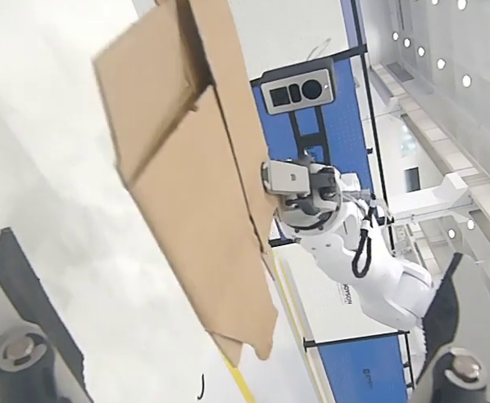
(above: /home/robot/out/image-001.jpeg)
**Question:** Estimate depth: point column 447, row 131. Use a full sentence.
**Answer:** Seen from the camera, point column 447, row 131 lies at a depth of 719.0 cm.

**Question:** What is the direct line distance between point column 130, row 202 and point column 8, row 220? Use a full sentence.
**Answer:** Taking depth into account, point column 130, row 202 and point column 8, row 220 are 18.4 cm apart.

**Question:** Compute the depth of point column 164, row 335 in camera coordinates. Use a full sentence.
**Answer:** The camera's distance to point column 164, row 335 comes out to 47.9 cm.

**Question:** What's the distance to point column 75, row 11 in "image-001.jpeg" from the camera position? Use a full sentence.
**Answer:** The distance between the lens and point column 75, row 11 in "image-001.jpeg" is 44.8 cm.

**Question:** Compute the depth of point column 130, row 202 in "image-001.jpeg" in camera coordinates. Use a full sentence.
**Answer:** Point column 130, row 202 in "image-001.jpeg" is at a depth of 47.1 cm.

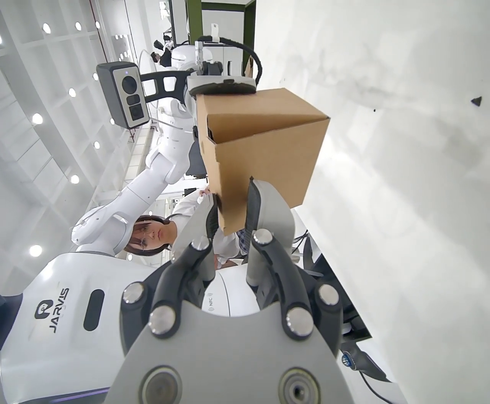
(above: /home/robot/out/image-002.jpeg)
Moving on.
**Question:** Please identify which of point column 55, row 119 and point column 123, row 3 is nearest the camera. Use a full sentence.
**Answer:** Between point column 55, row 119 and point column 123, row 3, the one more in the foreground is point column 55, row 119.

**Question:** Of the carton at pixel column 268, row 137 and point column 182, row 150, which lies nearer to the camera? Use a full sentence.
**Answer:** In the depth comparison of the carton at pixel column 268, row 137 and point column 182, row 150, the closer one is the carton at pixel column 268, row 137.

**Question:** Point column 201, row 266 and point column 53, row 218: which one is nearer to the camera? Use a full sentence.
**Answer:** Depth-wise, of point column 201, row 266 and point column 53, row 218, the nearer is point column 201, row 266.

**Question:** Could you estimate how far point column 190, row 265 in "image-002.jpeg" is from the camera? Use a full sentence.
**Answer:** The scene depth at point column 190, row 265 in "image-002.jpeg" is 7.5 cm.

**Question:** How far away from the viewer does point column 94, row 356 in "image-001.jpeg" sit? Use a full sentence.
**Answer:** Along the camera's viewing axis, point column 94, row 356 in "image-001.jpeg" is 34.5 cm out.

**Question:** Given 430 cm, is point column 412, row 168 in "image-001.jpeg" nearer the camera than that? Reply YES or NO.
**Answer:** NO

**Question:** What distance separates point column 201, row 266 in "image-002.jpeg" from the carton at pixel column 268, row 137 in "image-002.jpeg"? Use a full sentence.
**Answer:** The real-world distance between point column 201, row 266 in "image-002.jpeg" and the carton at pixel column 268, row 137 in "image-002.jpeg" is approximately 8.6 cm.

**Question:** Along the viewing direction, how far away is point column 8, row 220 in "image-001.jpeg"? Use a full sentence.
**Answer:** In camera coordinates, point column 8, row 220 in "image-001.jpeg" has a depth of 29.2 cm.

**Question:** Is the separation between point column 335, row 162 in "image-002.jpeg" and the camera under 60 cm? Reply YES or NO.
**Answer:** YES

